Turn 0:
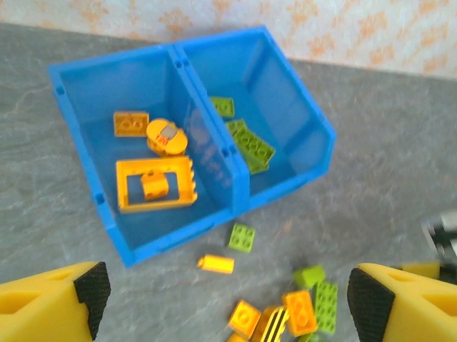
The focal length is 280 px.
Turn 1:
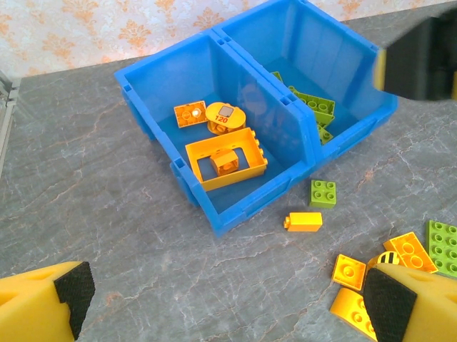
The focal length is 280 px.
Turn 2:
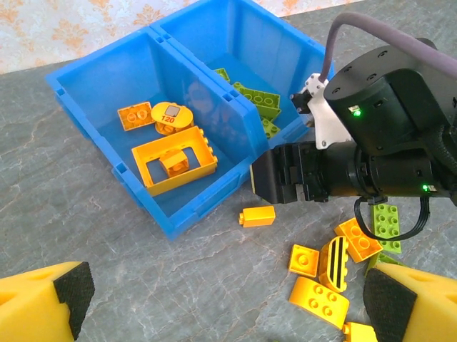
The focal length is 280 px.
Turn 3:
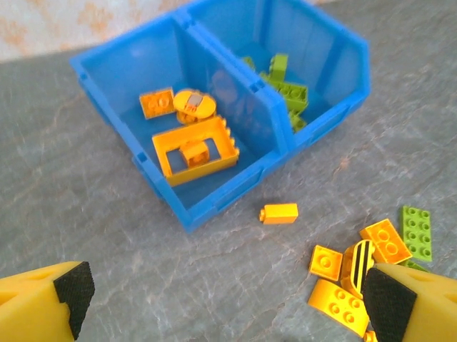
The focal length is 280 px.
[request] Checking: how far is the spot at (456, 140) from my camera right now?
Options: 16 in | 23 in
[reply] 16 in
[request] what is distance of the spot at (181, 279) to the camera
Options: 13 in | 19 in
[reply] 13 in
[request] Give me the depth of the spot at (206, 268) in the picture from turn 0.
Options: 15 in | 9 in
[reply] 15 in
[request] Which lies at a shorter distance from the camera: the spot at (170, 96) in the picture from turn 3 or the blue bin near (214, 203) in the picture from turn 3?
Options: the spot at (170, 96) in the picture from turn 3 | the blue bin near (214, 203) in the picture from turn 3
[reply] the blue bin near (214, 203) in the picture from turn 3
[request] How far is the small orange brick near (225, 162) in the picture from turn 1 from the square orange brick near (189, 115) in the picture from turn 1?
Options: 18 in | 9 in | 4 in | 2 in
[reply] 4 in
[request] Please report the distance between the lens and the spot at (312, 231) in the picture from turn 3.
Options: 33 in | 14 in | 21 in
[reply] 14 in
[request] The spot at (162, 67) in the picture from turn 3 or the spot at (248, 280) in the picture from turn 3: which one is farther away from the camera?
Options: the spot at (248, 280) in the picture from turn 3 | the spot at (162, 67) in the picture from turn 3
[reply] the spot at (162, 67) in the picture from turn 3
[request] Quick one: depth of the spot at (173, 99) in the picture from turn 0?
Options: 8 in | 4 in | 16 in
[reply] 16 in
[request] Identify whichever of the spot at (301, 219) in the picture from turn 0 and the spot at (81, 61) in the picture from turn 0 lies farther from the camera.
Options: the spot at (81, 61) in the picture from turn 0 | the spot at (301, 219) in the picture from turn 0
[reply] the spot at (301, 219) in the picture from turn 0
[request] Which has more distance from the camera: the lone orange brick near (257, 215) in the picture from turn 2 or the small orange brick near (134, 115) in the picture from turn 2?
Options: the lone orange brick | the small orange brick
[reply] the small orange brick
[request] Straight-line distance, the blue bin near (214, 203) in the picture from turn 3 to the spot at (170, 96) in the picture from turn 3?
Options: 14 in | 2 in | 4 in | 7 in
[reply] 7 in
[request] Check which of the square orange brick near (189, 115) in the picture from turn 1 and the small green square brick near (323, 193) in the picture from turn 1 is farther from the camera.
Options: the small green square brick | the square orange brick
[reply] the square orange brick
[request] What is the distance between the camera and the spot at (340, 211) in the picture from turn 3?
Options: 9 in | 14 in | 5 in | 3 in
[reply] 14 in
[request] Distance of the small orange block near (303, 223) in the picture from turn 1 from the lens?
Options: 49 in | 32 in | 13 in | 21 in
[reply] 13 in
